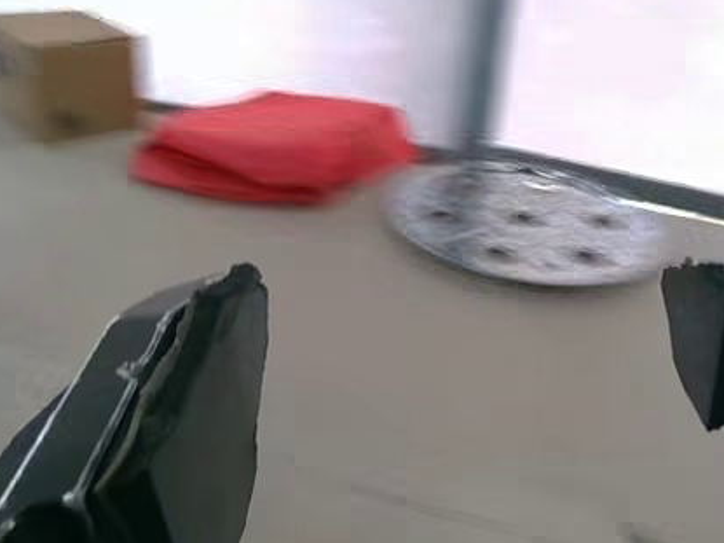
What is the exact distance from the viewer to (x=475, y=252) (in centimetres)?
47.9

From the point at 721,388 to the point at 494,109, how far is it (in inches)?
30.14

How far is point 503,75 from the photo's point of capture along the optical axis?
793 millimetres

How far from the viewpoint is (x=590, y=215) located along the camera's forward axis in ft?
1.764

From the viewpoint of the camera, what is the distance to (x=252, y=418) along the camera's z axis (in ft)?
0.305

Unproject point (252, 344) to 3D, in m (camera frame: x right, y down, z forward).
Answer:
(-0.015, 0.010, 0.094)

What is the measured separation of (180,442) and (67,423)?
1.0 centimetres

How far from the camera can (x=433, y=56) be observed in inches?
31.87

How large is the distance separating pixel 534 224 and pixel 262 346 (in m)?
0.446

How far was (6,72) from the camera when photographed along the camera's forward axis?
634mm

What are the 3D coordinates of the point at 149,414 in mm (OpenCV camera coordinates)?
(-20, 13, 67)

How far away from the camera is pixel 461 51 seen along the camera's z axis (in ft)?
2.611

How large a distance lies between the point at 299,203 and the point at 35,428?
47.8 centimetres

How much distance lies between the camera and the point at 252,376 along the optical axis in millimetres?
94

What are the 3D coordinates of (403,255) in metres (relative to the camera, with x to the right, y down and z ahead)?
(0.029, -0.011, 0.477)

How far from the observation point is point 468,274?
0.462 m

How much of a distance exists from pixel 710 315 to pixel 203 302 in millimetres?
64
